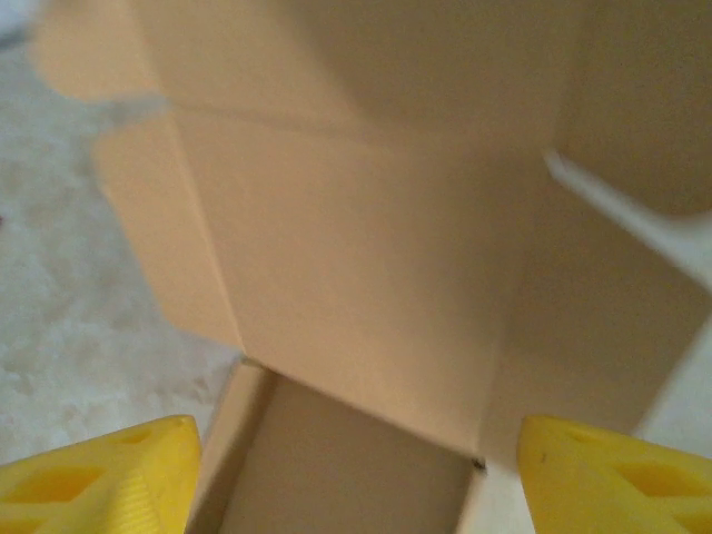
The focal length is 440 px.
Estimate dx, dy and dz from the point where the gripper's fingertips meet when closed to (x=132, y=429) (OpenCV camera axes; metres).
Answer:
(-0.043, -0.005, -0.010)

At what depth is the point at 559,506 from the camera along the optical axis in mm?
77

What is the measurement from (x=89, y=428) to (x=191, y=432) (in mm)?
332

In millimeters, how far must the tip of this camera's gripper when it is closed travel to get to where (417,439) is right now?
191

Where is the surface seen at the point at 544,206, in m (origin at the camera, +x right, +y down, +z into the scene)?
(0.051, -0.018, 0.118)

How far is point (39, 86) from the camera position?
49.7 cm

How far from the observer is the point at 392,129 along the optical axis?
0.428 feet

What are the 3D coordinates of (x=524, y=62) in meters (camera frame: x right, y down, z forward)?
(0.040, -0.049, 0.102)

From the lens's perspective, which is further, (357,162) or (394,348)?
(394,348)

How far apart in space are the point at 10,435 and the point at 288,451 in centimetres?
27.2

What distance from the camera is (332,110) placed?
13.6cm

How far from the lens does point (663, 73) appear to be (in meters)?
0.09

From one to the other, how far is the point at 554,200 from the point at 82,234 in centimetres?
43.0

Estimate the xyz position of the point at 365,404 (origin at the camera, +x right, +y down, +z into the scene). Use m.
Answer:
(0.005, 0.070, 0.230)

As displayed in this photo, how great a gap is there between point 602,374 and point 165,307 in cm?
22.1

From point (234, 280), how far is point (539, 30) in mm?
170

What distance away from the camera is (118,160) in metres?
0.19

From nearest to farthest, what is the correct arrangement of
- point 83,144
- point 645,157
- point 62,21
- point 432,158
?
point 645,157, point 432,158, point 62,21, point 83,144

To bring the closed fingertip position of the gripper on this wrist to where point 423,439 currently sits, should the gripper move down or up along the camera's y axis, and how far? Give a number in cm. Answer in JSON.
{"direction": "down", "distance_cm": 6.8}

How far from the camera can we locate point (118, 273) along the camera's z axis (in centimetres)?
38.4

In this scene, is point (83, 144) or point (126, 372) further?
point (83, 144)

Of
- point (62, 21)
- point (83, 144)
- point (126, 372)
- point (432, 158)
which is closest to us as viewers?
point (432, 158)

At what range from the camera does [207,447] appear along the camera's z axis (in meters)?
0.27

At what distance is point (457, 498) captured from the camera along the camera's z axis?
252mm

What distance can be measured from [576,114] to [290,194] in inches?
3.92

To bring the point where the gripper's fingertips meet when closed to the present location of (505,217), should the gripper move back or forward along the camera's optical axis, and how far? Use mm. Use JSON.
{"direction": "forward", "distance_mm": 33}

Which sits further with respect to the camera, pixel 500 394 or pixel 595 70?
pixel 500 394
